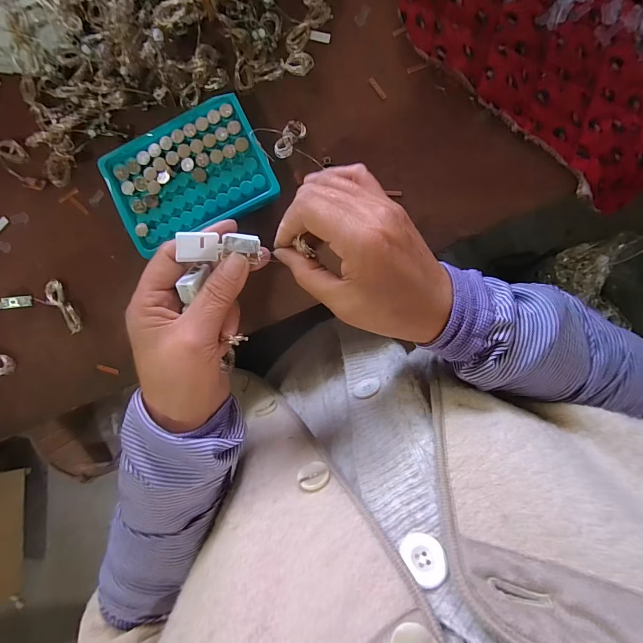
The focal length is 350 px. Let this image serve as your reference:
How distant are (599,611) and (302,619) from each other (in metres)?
0.130

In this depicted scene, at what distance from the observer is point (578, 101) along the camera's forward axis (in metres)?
0.303

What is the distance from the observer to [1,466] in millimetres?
1070

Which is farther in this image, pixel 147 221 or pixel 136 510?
pixel 147 221

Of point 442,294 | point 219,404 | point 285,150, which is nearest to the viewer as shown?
point 442,294

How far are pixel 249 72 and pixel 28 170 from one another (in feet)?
0.754

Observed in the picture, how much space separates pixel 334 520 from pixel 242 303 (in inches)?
7.09

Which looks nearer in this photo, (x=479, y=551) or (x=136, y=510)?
(x=479, y=551)

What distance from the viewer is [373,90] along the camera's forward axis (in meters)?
0.309

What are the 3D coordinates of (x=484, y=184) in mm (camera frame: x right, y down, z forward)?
(146, -125, 317)

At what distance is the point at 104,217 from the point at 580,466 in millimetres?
413

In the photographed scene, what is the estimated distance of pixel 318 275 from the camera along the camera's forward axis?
0.231 metres

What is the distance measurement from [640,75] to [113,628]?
2.040 ft

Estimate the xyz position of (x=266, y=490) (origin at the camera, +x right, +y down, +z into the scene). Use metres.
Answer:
(-0.039, 0.116, 0.251)

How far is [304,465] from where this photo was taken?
26.2 centimetres

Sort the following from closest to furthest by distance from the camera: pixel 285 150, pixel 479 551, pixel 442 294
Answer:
pixel 479 551
pixel 442 294
pixel 285 150

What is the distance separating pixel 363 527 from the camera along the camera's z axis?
0.213 meters

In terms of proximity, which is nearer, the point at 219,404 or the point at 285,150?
the point at 219,404

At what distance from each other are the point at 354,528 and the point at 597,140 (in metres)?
0.363

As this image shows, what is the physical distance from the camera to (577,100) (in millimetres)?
303

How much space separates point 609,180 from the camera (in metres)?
0.314

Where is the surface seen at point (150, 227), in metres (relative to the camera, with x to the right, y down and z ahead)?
(-0.148, -0.082, 0.291)

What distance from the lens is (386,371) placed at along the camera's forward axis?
330mm
